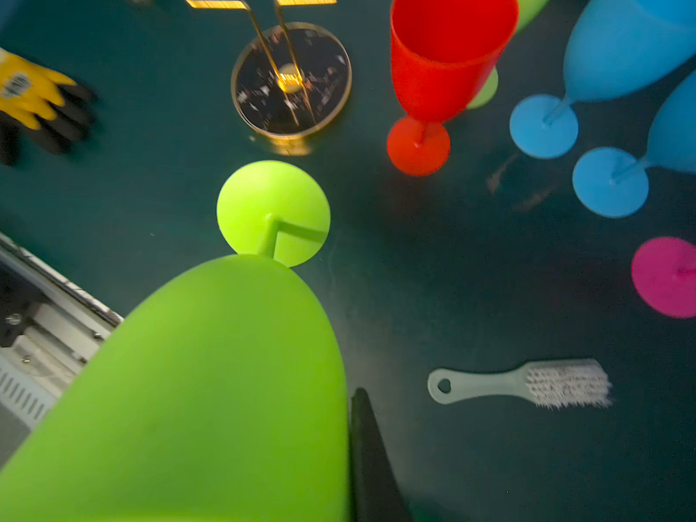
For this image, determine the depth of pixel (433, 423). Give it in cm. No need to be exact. about 31 centimetres
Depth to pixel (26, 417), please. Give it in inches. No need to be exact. about 14 inches
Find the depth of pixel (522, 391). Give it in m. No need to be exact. about 0.30 metres
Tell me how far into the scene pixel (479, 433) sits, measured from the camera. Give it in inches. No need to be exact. about 12 inches
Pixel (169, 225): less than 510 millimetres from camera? yes
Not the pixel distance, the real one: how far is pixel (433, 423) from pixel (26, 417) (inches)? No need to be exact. about 18 inches
